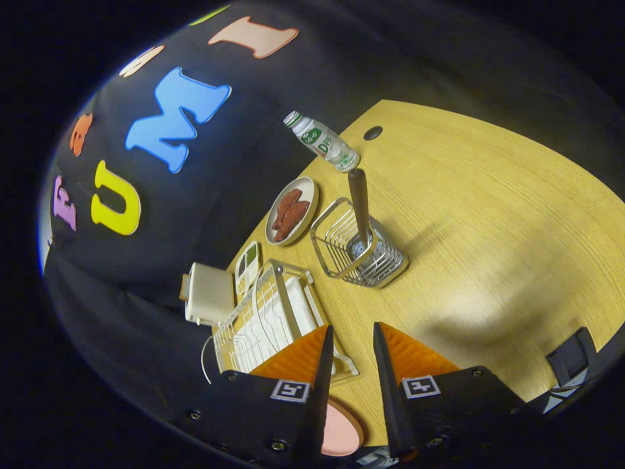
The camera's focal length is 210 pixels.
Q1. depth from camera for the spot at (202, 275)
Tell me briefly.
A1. Around 25 inches.

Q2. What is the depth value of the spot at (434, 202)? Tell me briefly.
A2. Close to 10 inches.

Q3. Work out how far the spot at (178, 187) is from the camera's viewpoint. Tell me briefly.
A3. Depth: 24 inches.

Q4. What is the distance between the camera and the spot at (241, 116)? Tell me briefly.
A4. The camera is 20 inches from the spot at (241, 116).

